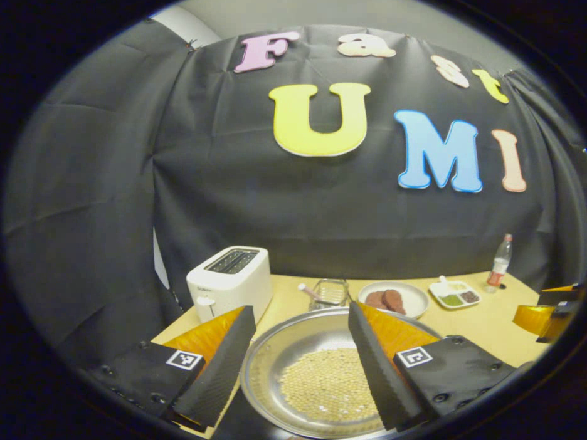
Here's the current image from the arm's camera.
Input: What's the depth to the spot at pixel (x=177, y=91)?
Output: 67.5 cm
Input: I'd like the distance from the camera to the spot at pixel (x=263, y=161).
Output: 66.5 cm
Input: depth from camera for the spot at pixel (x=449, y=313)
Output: 39.1 cm
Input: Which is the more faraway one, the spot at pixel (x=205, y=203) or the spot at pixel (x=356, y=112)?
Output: the spot at pixel (x=205, y=203)
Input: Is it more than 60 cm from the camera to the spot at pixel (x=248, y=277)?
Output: no
